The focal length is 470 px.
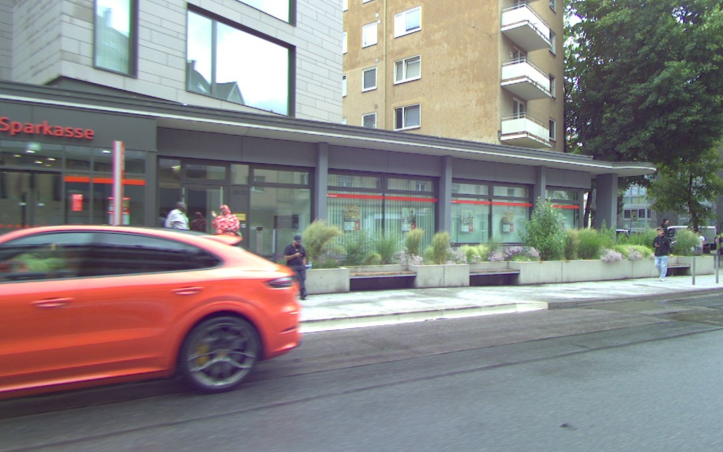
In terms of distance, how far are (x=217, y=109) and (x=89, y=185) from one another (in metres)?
3.72

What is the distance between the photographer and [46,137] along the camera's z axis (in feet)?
39.4

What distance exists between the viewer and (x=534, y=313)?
30.3 feet

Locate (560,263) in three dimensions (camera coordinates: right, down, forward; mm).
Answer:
(6669, 1229, 15223)

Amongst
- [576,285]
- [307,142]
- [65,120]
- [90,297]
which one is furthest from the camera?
[307,142]

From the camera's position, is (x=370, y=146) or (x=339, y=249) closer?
(x=339, y=249)

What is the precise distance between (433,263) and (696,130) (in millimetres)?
21228

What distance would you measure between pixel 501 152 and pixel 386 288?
30.1 feet

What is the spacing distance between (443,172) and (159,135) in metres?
9.77

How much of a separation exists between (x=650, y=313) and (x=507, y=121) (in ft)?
52.2

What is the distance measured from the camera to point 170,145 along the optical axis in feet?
46.4

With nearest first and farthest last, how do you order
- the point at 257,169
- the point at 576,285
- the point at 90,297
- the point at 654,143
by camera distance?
1. the point at 90,297
2. the point at 576,285
3. the point at 257,169
4. the point at 654,143

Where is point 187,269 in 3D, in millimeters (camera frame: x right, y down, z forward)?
(-1720, 418, 4865)

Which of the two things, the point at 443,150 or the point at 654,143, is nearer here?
the point at 443,150

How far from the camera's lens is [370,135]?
51.6ft

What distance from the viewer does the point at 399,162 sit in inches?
684

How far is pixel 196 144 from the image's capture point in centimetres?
1437

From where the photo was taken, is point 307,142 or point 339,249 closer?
point 339,249

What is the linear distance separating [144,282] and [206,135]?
35.2 ft

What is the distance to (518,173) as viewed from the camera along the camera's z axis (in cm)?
1994

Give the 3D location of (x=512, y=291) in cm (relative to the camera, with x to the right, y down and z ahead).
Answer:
(380, 159, 1155)

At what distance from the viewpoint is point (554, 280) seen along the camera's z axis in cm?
1442

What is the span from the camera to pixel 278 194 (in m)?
17.6
